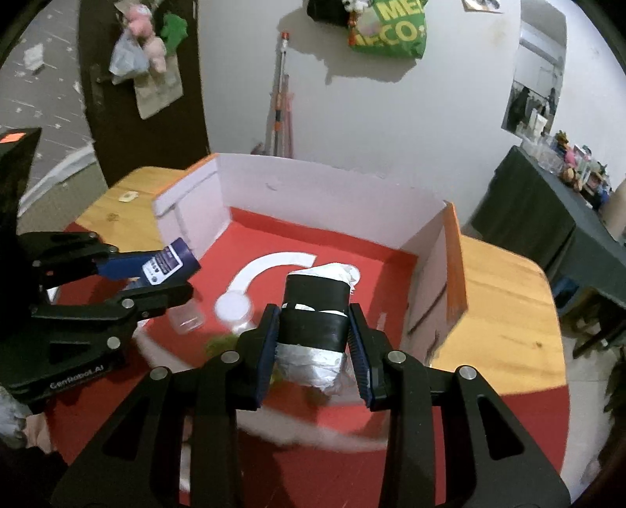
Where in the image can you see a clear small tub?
(186, 319)

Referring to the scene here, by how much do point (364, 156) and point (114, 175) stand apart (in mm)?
1426

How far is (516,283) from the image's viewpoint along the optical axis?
0.939ft

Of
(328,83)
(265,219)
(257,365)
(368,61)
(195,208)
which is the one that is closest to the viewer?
(257,365)

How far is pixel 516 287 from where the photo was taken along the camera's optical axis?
281 millimetres

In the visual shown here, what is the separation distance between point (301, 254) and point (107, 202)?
1.626 feet

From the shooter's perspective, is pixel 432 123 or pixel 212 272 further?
pixel 432 123

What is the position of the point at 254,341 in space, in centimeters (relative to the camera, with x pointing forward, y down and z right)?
(8.9, 3.3, -2.2)

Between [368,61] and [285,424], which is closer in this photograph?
[285,424]

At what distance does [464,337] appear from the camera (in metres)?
0.234

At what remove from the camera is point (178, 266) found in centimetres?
13.2

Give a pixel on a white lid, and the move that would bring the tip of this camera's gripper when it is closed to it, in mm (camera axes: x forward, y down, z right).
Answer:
(234, 305), offset (110, 14, -79)

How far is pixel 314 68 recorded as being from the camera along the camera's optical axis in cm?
108.3

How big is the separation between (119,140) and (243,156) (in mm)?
1200

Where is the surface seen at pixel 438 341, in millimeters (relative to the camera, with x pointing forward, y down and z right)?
(151, 62, 92)

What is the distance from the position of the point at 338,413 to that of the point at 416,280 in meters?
0.176

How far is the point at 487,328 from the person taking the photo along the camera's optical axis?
0.785 ft

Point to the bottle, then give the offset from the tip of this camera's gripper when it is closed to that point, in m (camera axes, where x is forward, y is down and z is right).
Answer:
(168,266), offset (0.001, -0.030, -0.086)

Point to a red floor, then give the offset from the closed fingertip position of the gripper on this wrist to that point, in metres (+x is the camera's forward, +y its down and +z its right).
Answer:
(352, 250), offset (0.172, -0.044, 0.051)

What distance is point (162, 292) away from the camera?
121 mm

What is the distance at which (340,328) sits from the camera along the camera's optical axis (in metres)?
0.103
